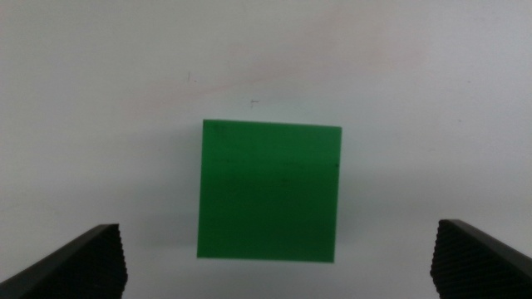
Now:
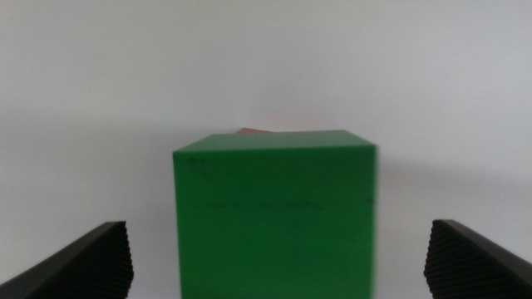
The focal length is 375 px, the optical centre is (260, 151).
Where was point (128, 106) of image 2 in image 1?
out of view
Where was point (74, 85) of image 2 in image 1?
out of view
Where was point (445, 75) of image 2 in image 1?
out of view
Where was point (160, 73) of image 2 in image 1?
out of view
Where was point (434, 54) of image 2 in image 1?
out of view
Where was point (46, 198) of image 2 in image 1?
out of view
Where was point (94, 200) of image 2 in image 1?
out of view
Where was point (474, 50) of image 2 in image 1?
out of view
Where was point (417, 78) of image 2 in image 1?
out of view
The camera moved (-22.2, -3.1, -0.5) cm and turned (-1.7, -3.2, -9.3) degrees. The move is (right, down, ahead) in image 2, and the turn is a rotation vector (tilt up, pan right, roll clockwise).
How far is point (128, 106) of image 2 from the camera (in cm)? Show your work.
In image 1: out of view, so can't triangulate
Depth by eye ≈ 18.0 cm
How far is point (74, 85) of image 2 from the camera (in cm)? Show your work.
In image 1: out of view, so can't triangulate
Depth by eye ≈ 17.9 cm
